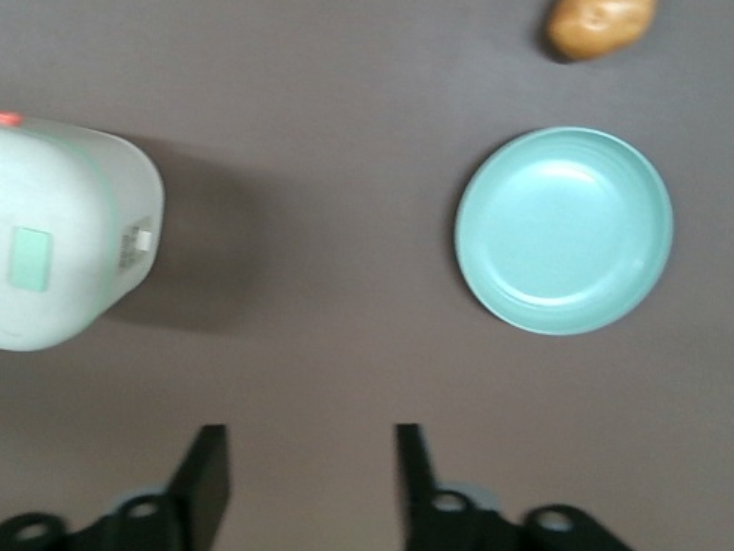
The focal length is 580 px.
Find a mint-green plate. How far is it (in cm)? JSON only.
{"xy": [563, 222], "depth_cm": 55.8}
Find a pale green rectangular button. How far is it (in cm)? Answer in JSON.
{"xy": [30, 243], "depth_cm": 39.4}
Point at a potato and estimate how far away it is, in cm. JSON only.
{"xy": [607, 11], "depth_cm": 47.5}
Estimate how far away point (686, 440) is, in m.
0.604
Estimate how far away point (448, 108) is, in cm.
54.7
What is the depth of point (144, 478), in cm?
63.2
